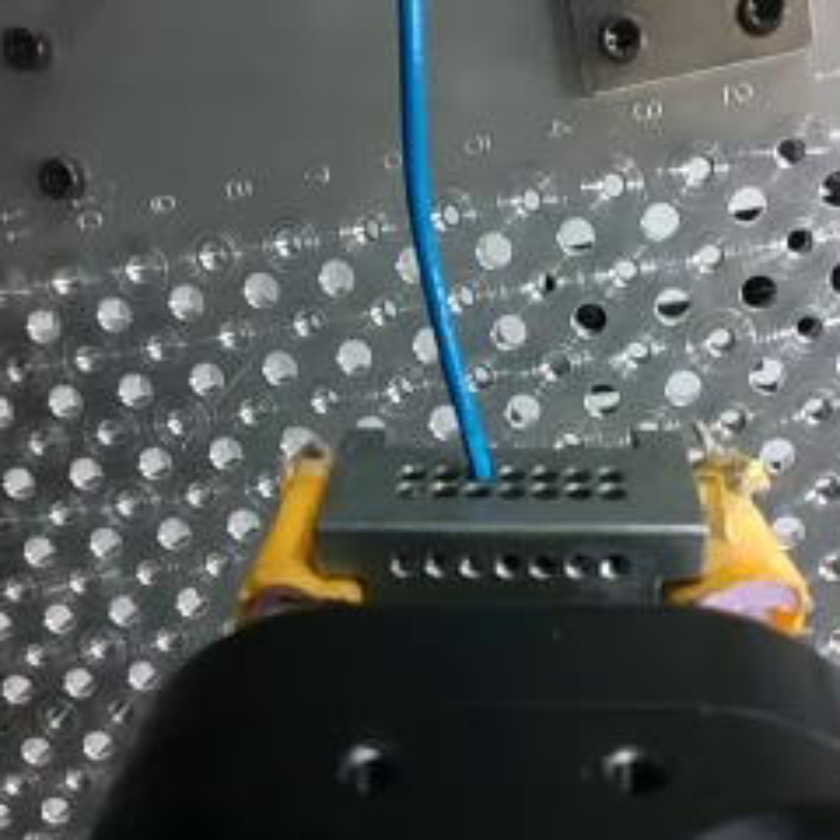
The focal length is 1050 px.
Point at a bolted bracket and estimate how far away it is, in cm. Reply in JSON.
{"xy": [687, 36], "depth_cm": 25.4}
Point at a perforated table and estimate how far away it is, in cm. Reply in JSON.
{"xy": [33, 526], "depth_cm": 31.1}
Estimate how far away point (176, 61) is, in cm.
27.5
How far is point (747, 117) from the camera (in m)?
0.258
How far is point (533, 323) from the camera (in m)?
0.278
